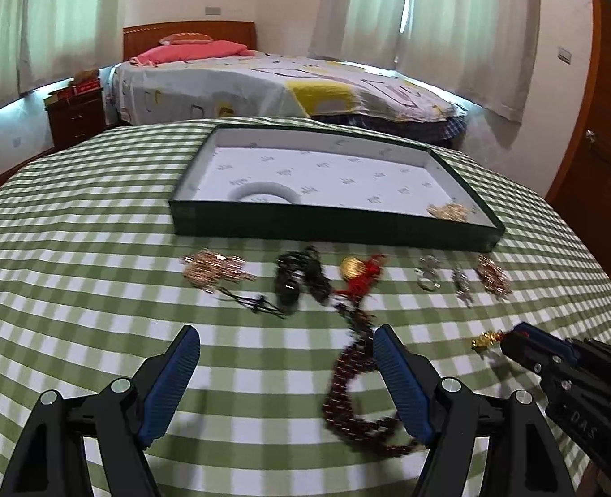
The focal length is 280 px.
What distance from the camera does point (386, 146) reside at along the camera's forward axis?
0.39 m

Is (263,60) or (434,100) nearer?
(434,100)

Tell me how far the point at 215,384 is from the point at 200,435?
3.1cm

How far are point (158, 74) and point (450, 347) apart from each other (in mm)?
1385

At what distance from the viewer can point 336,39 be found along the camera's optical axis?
166.3cm

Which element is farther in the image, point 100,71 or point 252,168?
point 100,71

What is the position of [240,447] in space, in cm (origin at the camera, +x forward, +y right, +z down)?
(10.8, -3.1, 9.8)

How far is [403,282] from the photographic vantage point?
21.2 centimetres

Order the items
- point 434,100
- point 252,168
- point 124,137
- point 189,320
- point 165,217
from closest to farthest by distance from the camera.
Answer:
point 189,320 < point 165,217 < point 252,168 < point 124,137 < point 434,100

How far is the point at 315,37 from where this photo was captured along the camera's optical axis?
1.79 m

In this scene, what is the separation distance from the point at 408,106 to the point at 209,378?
3.724ft

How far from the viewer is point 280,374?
143 mm

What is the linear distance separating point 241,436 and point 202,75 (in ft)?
3.04

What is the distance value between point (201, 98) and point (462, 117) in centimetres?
146.7

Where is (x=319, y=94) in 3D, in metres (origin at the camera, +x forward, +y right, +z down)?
(0.592, 0.039, -0.371)

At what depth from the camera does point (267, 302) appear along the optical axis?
0.590 ft

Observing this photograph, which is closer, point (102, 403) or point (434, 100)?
point (102, 403)

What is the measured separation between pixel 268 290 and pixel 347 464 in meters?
0.12

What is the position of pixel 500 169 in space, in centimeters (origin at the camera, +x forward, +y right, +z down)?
(139.6, 125.3, -51.5)

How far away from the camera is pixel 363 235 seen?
0.23 meters

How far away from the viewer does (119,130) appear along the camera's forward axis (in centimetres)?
49.7

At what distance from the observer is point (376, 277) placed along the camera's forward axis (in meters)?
0.20

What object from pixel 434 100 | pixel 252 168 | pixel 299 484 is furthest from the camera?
pixel 434 100
